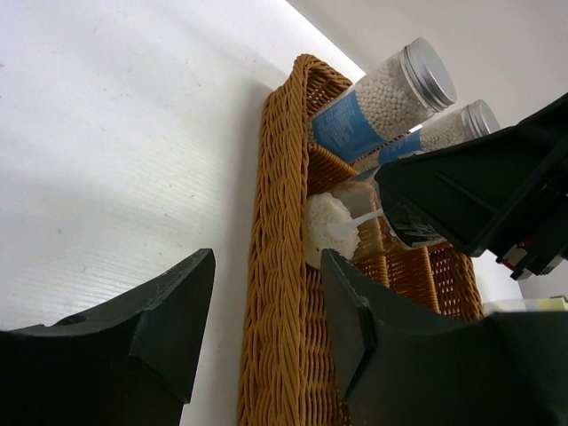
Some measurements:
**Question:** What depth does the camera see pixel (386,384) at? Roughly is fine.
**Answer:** Pixel (386,384) sits about 6 cm away.

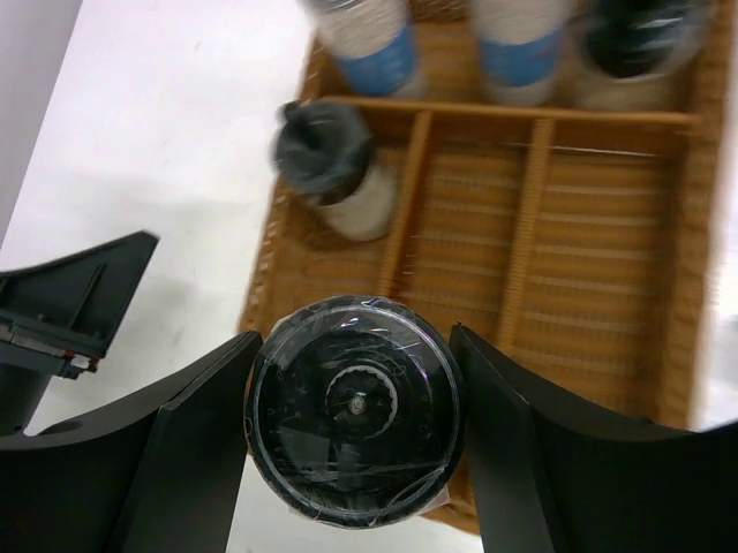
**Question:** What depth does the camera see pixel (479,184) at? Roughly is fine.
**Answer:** Pixel (479,184) sits about 36 cm away.

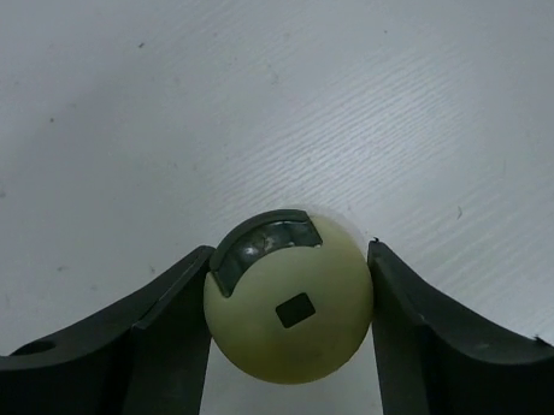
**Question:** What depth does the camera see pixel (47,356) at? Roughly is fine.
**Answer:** Pixel (47,356) sits about 7 cm away.

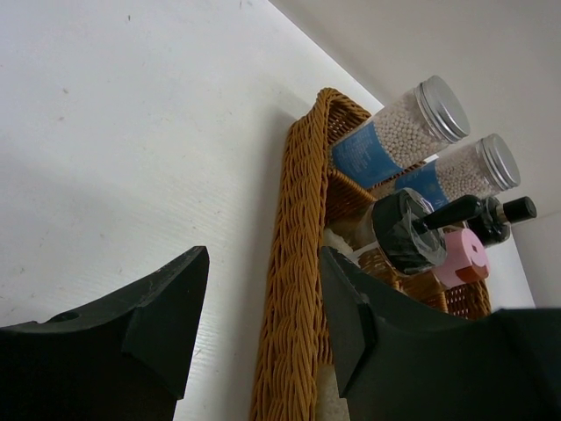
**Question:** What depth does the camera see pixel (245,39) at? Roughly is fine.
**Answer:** Pixel (245,39) sits about 41 cm away.

